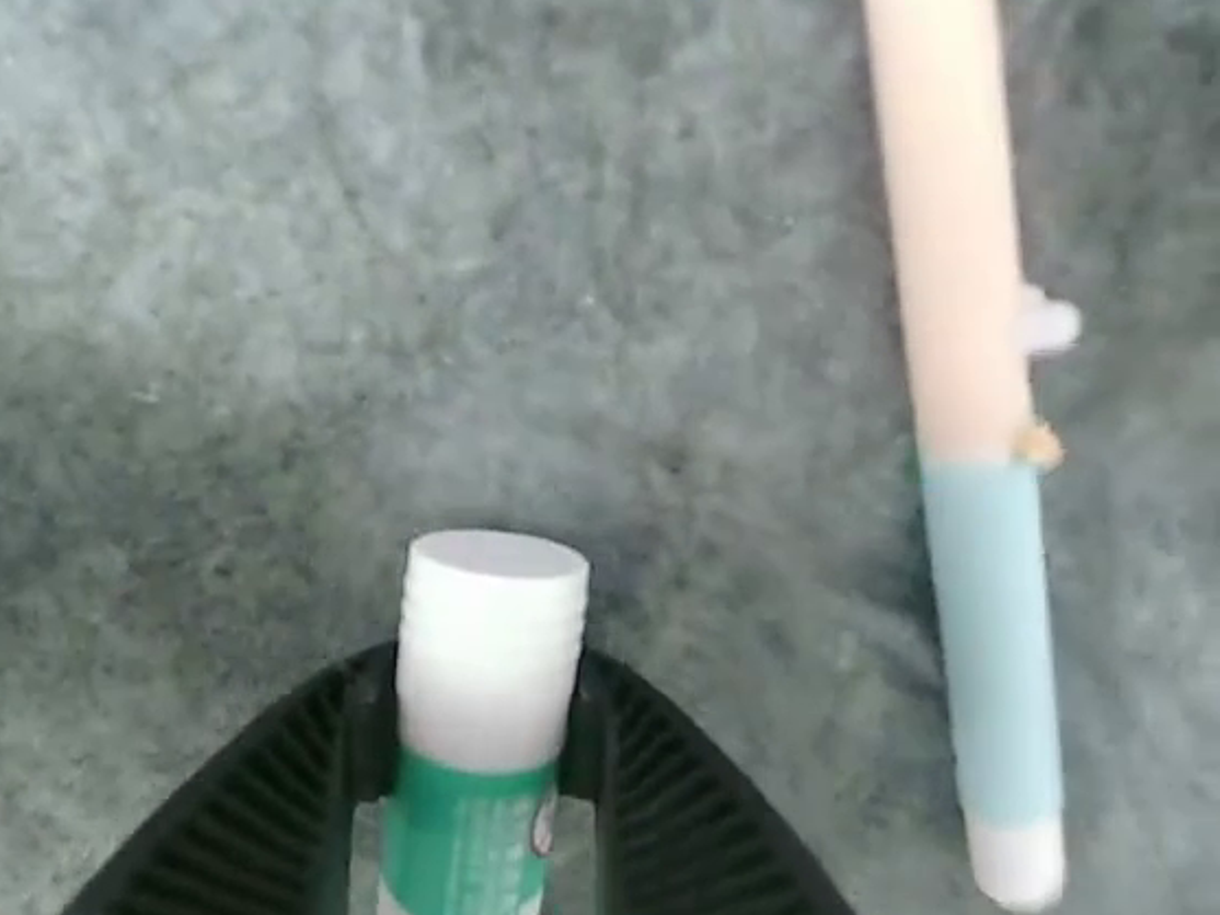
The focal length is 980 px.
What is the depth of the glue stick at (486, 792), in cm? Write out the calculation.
Real span ~ 1.8 cm
Endpoints: (398, 783), (554, 800)
Span in the image = sqrt((554 - 398)**2 + (800 - 783)**2) = 157 px
Distance = focal length * real span / span in the image = 980 * 1.8 / 157 = 11.2 cm
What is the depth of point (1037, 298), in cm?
10.9
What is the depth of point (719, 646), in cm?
12.6
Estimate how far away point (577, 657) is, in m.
0.11
